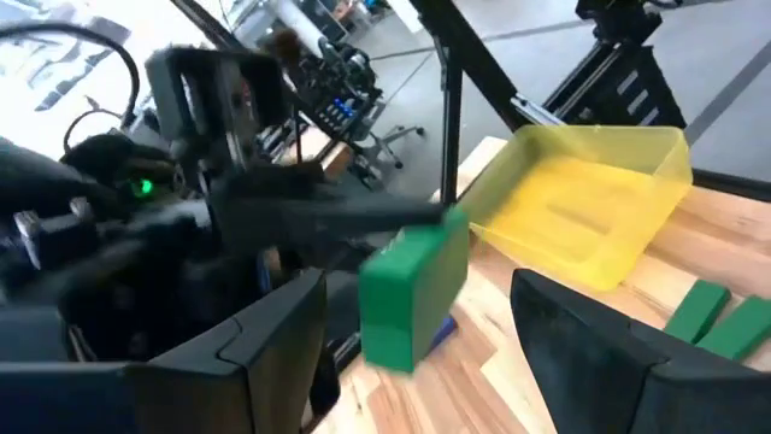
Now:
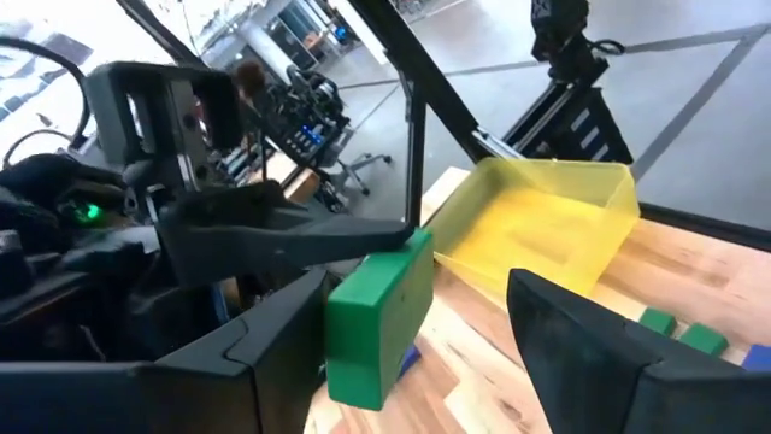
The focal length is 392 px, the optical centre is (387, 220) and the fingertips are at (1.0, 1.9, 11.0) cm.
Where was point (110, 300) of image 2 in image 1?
[167, 267]
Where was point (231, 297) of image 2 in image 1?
[274, 268]
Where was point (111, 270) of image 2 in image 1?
[168, 241]
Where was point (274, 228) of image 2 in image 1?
[312, 204]
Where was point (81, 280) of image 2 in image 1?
[142, 248]
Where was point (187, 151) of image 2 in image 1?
[235, 131]
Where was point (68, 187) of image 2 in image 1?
[124, 164]
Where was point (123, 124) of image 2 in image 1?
[179, 107]
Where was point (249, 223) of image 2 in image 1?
[291, 198]
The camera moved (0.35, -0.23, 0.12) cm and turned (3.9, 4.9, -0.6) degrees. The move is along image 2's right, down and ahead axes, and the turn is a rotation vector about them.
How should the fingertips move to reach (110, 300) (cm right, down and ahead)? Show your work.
In image 1: (167, 267)
Lens distortion: small
Without the rotation = (167, 267) rotated by (-3.9, -4.9, 0.6) degrees = (117, 295)
Disparity in x = 117 - 110 = 7 px, too small to triangulate
Depth ≈ 15.0 cm
Right of the camera ≈ -10.8 cm
Down from the camera ≈ 3.1 cm
From the fingertips = (right, down, depth) - fingertips = (-10.8, 3.1, 15.0) - (1.0, 1.9, 11.0) = (-11.8, 1.2, 4.0) cm
Is that point where the fingertips would close? no
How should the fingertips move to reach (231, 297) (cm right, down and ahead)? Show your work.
In image 1: (274, 268)
Lens distortion: small
Without the rotation = (274, 268) rotated by (-3.9, -4.9, 0.6) degrees = (235, 296)
Disparity in x = 235 - 231 = 4 px, too small to triangulate
Depth ≈ 16.3 cm
Right of the camera = (x - centre x) * depth / focal length = (231 - 387) * 16.3 / 392 = -6.5 cm
Down from the camera = (y - centre y) * depth / focal length = (297 - 220) * 16.3 / 392 = 3.2 cm
From the fingertips = (right, down, depth) - fingertips = (-6.5, 3.2, 16.3) - (1.0, 1.9, 11.0) = (-7.5, 1.3, 5.3) cm
Is that point where the fingertips would close? no
